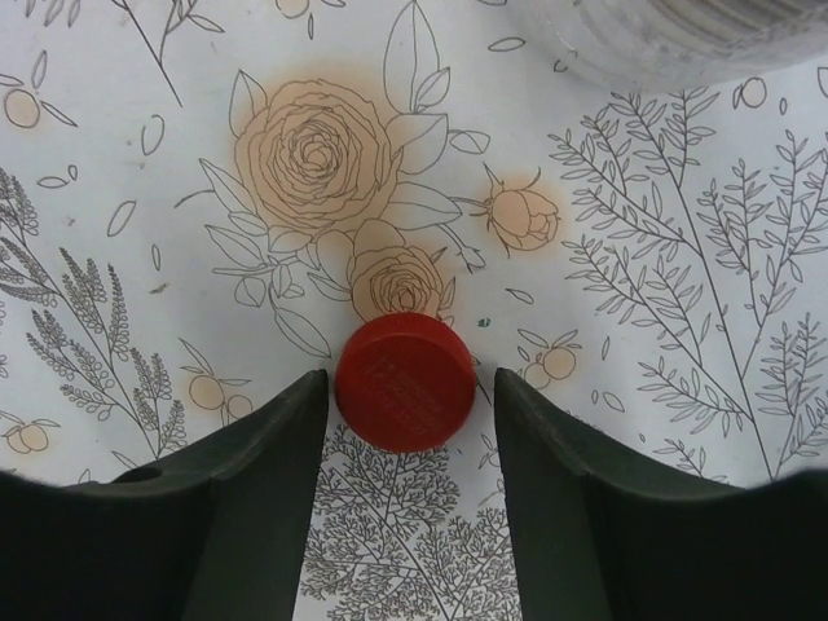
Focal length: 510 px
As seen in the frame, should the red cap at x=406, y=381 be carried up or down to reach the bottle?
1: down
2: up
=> 2
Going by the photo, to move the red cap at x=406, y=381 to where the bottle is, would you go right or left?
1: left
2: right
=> 2
